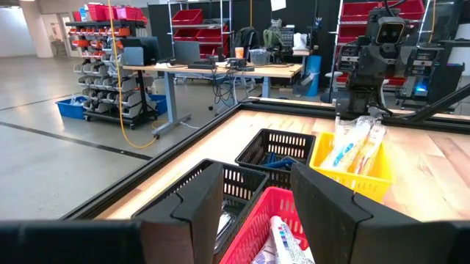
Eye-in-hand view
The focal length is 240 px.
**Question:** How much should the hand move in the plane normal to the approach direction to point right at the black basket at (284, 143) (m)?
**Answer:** right 0.087, down 0.130

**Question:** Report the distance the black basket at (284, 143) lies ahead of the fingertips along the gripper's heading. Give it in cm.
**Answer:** 36.3

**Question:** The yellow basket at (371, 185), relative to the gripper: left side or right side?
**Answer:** right

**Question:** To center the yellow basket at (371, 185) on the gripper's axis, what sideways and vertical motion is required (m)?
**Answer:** right 0.178, down 0.126

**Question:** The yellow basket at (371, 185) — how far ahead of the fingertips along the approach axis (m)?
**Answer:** 0.192

